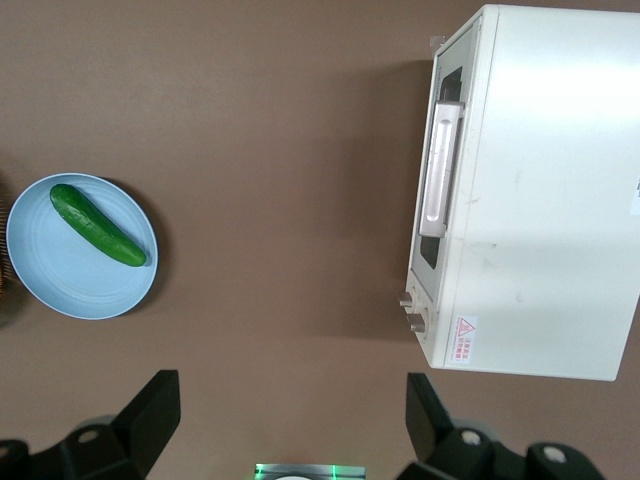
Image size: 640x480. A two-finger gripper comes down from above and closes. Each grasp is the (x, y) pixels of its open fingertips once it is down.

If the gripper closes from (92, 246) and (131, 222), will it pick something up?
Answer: Yes

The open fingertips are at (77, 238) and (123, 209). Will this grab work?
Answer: Yes

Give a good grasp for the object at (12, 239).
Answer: [[78, 237], [125, 214]]

